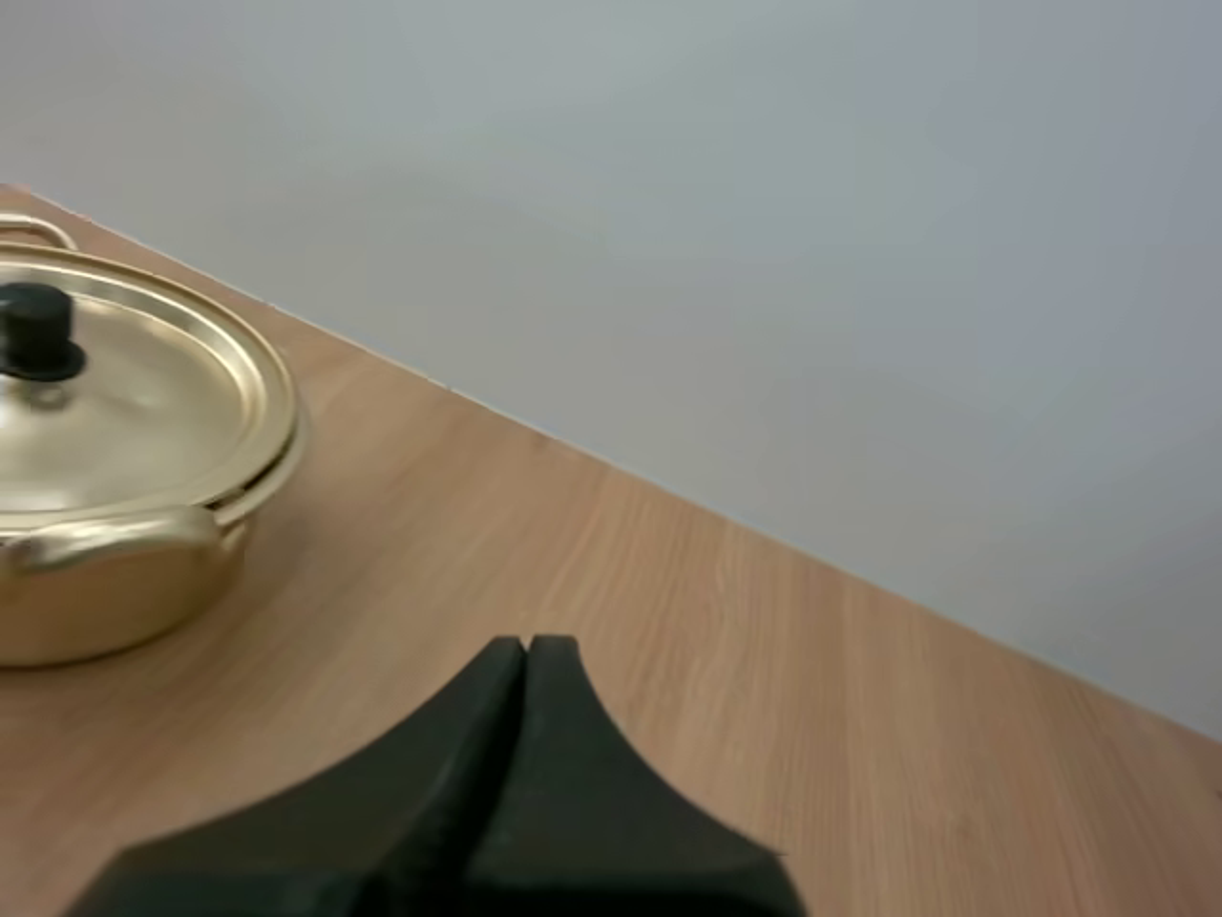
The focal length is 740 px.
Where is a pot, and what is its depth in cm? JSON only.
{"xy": [155, 419], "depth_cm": 26.2}
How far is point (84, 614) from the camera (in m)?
0.245
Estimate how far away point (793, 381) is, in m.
0.437
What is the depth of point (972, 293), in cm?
39.0
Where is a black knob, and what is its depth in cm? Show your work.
Pixel: (35, 310)
Endpoints: (42, 285), (42, 381)
Size in pixels = 381 − 285 = 96 px
Physical size ≈ 3.2 cm
Depth = focal length × physical size / size in pixels = 740 × 3.2 / 96 = 24.7 cm
